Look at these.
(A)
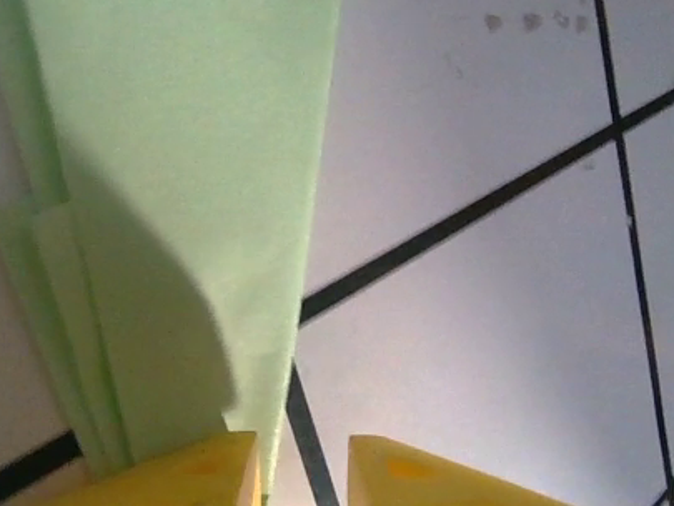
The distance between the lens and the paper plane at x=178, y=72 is 8 cm.
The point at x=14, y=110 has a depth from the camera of 7 cm.
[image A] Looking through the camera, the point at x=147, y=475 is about 8 cm away.
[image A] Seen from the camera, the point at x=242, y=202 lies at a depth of 9 cm.
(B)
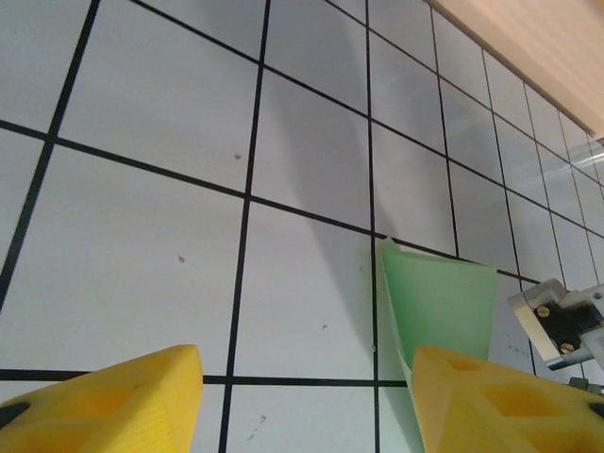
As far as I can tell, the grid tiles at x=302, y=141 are 26 cm from the camera.
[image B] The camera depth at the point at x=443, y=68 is 40 cm.
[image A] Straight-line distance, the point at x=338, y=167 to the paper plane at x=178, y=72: 3 cm.
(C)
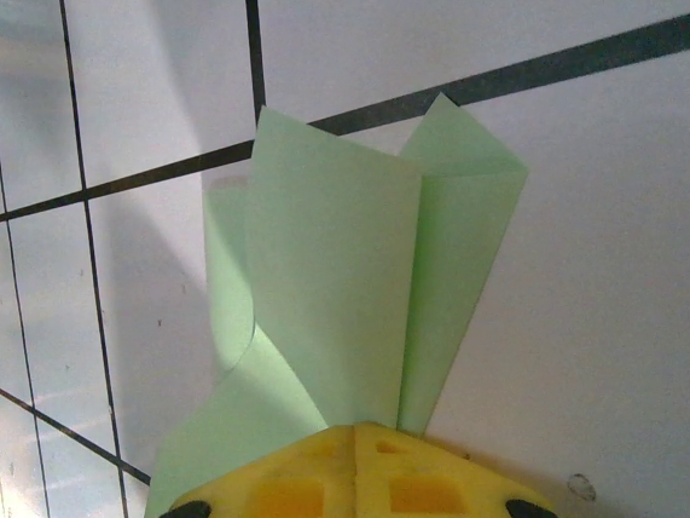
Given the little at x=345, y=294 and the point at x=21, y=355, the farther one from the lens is the point at x=21, y=355.
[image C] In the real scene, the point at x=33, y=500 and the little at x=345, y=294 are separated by 28 cm, point to point.
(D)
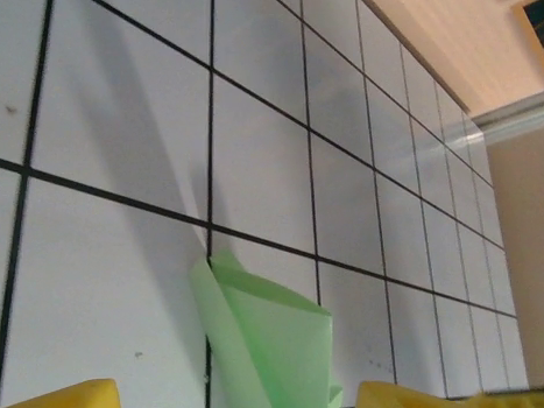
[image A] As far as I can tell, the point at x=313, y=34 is 10 cm from the camera.
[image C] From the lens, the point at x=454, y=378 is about 8 cm away.
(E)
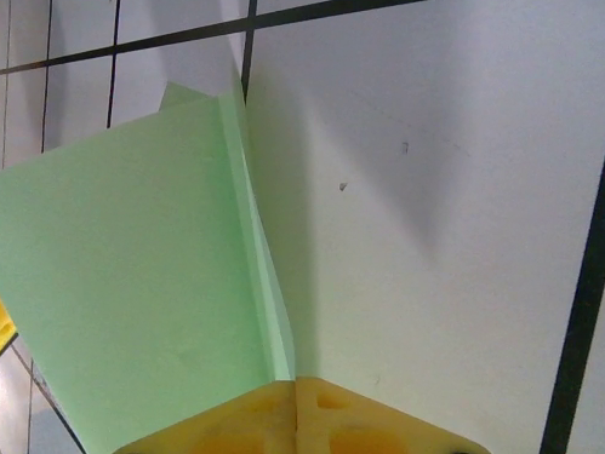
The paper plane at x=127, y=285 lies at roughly 12 cm from the camera.
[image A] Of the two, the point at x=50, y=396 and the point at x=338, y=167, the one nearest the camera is the point at x=50, y=396.
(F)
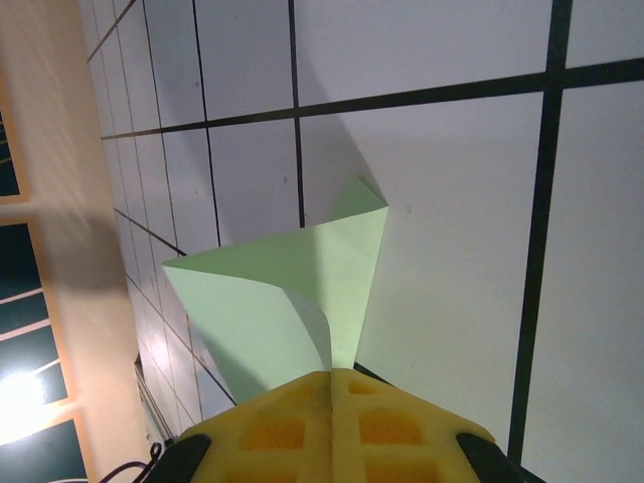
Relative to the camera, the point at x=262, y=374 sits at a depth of 15 cm.
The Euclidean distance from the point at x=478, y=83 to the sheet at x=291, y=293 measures 8 cm.
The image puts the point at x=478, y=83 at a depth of 10 cm.
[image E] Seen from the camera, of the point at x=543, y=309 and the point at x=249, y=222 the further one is the point at x=249, y=222.
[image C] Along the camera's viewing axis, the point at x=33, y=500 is 26 cm out.
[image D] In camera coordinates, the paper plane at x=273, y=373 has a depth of 20 cm.
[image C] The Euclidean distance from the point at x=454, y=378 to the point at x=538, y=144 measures 4 cm.
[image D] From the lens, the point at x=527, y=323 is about 71 cm away.
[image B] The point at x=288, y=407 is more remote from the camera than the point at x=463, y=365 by 12 cm.
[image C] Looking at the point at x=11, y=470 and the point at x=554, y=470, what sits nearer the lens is the point at x=554, y=470.
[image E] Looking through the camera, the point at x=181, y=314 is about 12 cm away.
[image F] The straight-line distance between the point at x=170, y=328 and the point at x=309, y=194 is 33 cm.
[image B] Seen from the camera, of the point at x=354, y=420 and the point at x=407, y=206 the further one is the point at x=407, y=206.
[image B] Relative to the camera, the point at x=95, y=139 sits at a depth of 18 cm.
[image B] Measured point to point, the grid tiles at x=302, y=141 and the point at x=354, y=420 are 18 cm apart.
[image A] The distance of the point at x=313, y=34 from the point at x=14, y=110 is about 4 cm.
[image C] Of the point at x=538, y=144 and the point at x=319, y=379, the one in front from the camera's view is the point at x=538, y=144.
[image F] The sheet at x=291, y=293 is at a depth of 14 cm.
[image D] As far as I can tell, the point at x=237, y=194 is 27 cm from the camera.
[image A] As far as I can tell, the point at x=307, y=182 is 10 cm from the camera.
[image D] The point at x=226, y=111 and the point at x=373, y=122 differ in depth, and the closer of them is the point at x=226, y=111.
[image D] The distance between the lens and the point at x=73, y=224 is 19 cm.
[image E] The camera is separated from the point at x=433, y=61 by 10 cm.
